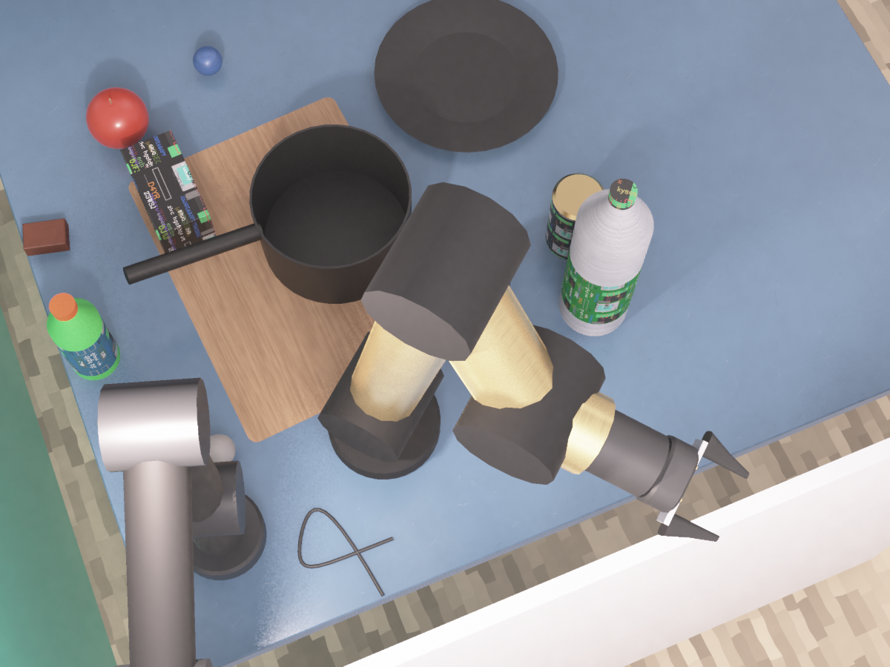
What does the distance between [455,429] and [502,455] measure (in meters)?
0.05

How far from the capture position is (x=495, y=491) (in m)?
1.68

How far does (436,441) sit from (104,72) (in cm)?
70.4

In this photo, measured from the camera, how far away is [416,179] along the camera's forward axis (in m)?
1.83

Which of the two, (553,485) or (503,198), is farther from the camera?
(503,198)

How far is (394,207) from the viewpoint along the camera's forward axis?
1813mm

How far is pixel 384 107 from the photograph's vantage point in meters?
1.86

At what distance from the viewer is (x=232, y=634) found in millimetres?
1609

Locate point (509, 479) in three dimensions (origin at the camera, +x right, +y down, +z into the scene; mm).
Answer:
(79, 179, 1681)

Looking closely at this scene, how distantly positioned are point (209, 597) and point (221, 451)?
0.17m

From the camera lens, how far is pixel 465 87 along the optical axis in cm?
188.3

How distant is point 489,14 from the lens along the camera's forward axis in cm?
191.8

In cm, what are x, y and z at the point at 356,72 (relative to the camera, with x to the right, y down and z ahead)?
(-12.2, -36.0, 189.6)

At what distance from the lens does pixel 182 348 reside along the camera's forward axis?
5.716ft

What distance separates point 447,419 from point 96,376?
44.1 centimetres

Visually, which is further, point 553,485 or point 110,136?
point 110,136

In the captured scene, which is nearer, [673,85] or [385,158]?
[385,158]

